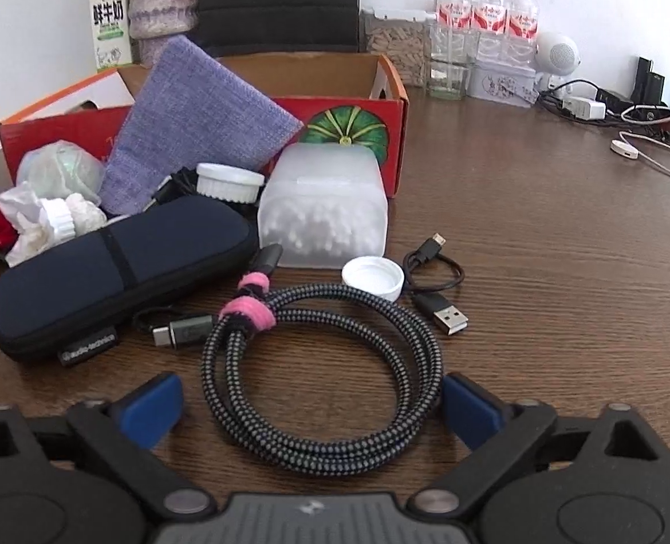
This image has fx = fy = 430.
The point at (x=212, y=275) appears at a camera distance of 19.8 cm.
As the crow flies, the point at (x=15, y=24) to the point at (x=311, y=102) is 94.1 cm.
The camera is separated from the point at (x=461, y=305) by 20.6 cm.
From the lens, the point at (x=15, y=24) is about 64.3 cm away.
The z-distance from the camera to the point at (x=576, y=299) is 21.1 cm.
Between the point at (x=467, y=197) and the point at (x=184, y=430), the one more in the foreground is the point at (x=184, y=430).
